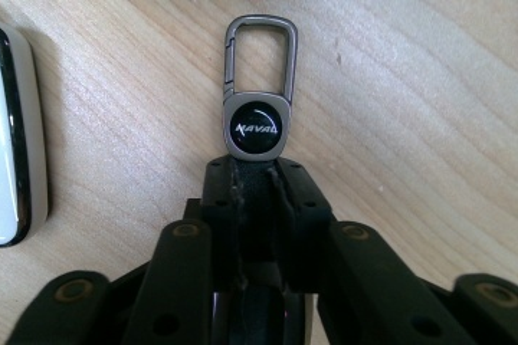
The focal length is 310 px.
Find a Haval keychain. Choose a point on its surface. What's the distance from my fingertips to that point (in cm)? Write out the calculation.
Where the fingertips would meet: at (251, 190), depth ≈ 11.2 cm
Haval keychain: at (255, 111), depth ≈ 7.9 cm
Forward = object depth - fingertip depth = 7.9 - 11.2 = -3.3 cm
Right of the fingertips ≈ -0.2 cm
Down from the fingertips ≈ -2.2 cm
Straight-line distance = √(forward² + right² + down²) = √((-3.3)² + (-0.2)² + (-2.2)²) = 4.0 cm
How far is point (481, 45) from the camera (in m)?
0.10
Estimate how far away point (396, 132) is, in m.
0.10
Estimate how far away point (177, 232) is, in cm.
7.1
